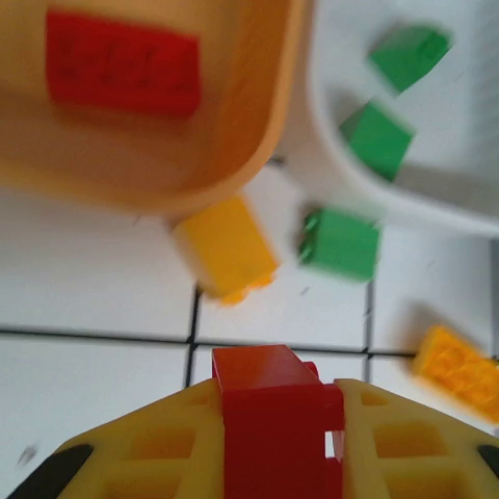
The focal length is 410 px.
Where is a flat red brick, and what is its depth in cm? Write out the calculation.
Location: (124, 62)
Edge pixels: (46, 54), (198, 76)
Apparent size = sqrt((198 - 46)^2 + (76 - 54)^2) = 154 px
Physical size ≈ 6.3 cm
Depth = focal length * physical size / apparent size = 410 * 6.3 / 154 = 16.8 cm
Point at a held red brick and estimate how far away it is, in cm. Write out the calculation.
Location: (272, 390)
Edge pixels: (224, 422), (343, 422)
Apparent size = 343 - 224 = 119 px
Physical size ≈ 2.1 cm
Depth = focal length * physical size / apparent size = 410 * 2.1 / 119 = 7.2 cm
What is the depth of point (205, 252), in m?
0.175
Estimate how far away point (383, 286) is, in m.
0.242
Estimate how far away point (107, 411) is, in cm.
18.0
